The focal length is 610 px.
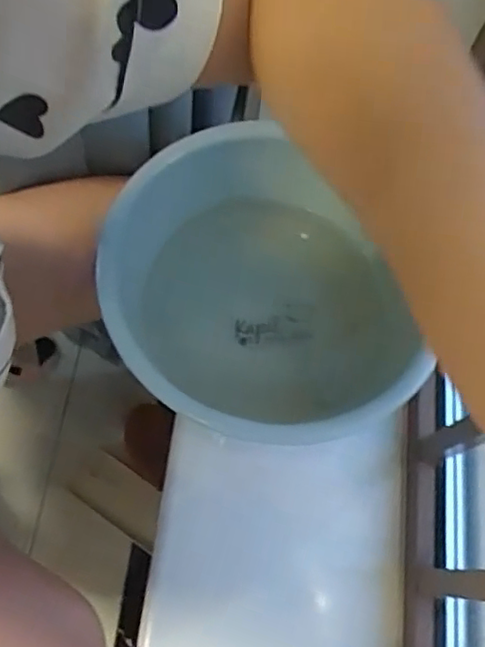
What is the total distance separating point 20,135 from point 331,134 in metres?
0.138

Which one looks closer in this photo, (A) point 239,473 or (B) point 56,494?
(A) point 239,473

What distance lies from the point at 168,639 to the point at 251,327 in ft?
0.947

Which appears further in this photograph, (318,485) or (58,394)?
(58,394)

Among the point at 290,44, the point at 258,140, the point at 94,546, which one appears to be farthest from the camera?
the point at 94,546

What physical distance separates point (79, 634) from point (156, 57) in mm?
465

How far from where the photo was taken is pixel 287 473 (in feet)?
1.941

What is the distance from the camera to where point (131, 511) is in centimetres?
85.7

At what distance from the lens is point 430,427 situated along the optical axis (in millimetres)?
560

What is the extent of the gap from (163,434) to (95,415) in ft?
0.350

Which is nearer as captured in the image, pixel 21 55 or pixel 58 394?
pixel 21 55

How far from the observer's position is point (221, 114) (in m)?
0.567

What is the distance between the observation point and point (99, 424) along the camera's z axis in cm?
89.4

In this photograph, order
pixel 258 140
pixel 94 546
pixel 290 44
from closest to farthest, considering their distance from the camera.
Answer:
pixel 290 44, pixel 258 140, pixel 94 546

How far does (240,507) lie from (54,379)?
1.454 ft

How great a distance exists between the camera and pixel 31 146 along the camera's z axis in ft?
0.898

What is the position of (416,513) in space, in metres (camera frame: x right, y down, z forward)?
(0.155, 0.169, 0.552)

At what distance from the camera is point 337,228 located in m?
0.636

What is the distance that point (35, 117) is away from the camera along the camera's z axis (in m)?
0.258

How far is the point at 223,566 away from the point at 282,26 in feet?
1.530

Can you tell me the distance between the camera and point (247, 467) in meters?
0.588

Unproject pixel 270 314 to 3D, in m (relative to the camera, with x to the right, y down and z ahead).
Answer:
(0.029, -0.010, 0.629)

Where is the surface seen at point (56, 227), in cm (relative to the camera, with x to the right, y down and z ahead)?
(-19.3, -10.0, 62.7)
